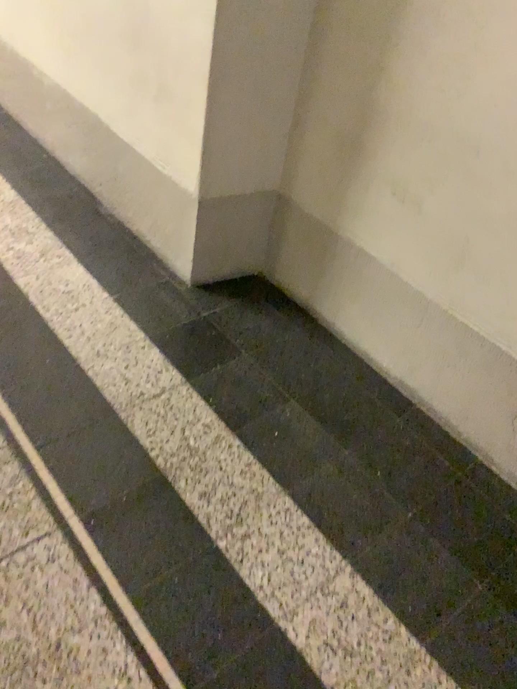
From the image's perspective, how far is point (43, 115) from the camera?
2264 millimetres

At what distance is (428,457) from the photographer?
1.44 meters

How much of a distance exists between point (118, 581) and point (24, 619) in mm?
172

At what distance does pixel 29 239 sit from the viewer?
1851 millimetres

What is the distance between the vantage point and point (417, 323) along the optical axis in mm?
1484

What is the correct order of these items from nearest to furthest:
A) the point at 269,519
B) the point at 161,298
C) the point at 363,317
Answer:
the point at 269,519 < the point at 363,317 < the point at 161,298

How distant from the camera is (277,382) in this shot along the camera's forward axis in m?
1.55

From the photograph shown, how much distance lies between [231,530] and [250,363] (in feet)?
1.67

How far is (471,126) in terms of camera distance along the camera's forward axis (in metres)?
1.19

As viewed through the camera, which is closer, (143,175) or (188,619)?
(188,619)

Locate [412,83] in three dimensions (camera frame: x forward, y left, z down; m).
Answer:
(1.27, -0.34, -0.56)

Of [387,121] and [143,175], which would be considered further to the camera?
[143,175]

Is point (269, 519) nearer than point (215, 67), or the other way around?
point (269, 519)

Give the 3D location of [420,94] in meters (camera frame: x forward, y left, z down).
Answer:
(1.26, -0.36, -0.53)

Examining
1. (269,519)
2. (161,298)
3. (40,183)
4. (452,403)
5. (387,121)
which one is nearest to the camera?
(269,519)

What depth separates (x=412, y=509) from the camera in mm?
1320

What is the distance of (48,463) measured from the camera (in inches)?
49.3

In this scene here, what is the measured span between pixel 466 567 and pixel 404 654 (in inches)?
10.0

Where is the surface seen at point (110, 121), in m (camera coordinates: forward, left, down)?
(1.86, 0.48, -0.70)

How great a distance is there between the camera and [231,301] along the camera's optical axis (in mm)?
1782

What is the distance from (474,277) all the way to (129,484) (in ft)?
2.96

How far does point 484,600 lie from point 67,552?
2.80 ft

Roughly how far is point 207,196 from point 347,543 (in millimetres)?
988
